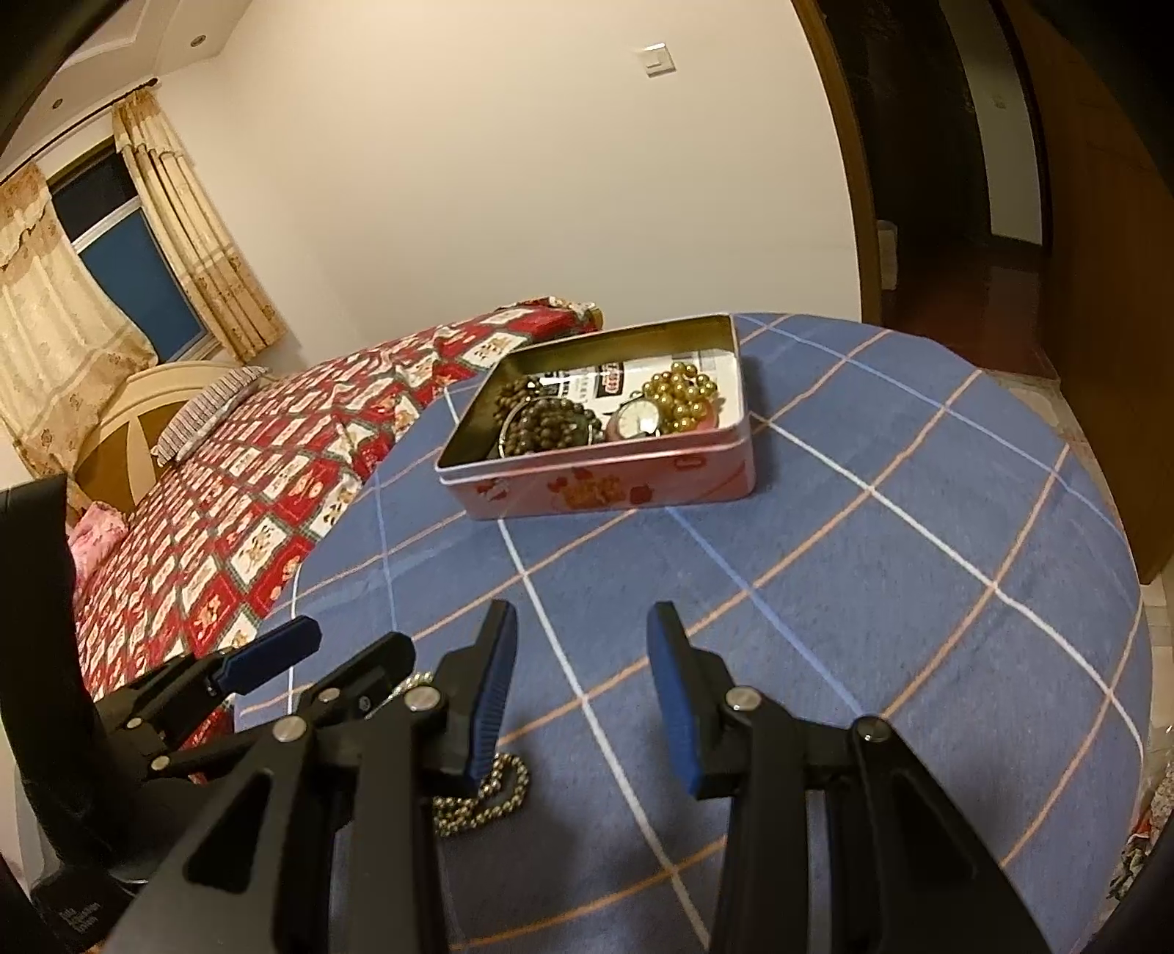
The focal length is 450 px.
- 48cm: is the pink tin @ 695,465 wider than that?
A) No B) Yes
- A
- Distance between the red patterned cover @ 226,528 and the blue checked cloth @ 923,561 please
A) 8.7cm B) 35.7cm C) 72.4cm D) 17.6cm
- C
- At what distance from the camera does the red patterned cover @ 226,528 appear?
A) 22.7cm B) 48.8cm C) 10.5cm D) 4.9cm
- B
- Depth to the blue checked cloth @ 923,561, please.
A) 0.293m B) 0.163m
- B
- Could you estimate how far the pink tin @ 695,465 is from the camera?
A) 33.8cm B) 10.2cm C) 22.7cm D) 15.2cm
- C
